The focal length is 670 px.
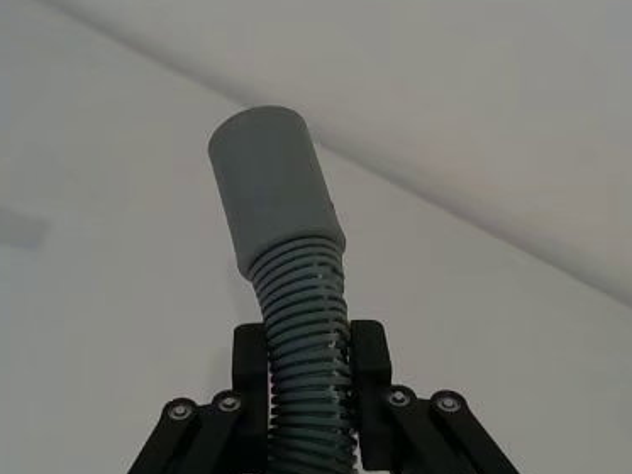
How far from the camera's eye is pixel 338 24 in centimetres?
42.1

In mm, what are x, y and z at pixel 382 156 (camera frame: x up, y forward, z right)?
(55, 462, 45)

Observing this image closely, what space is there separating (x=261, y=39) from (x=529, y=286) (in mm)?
244

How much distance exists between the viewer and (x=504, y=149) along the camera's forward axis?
1.325ft

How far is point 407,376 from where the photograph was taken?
327 mm

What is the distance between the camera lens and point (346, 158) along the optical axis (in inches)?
17.54

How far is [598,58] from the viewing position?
1.120ft

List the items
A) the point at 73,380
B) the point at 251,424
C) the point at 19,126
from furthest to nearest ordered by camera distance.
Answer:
the point at 19,126
the point at 73,380
the point at 251,424

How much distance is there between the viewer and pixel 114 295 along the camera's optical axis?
0.350 metres

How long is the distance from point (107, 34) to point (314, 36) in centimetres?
21.5

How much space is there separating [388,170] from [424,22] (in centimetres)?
10.6

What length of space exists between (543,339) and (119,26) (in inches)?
16.13

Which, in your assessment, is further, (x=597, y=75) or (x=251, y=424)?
(x=597, y=75)

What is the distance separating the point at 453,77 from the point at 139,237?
0.205 metres

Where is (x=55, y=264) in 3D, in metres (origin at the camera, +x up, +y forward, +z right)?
(-0.015, 0.358, -0.143)

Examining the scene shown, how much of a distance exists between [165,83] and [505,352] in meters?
0.302

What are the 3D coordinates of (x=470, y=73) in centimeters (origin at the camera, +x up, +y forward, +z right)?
(9.3, 38.9, 8.8)

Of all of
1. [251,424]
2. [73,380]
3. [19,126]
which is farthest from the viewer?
[19,126]

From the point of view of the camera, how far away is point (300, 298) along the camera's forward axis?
0.164m

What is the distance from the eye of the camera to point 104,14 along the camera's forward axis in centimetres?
54.8

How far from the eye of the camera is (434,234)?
40.0cm
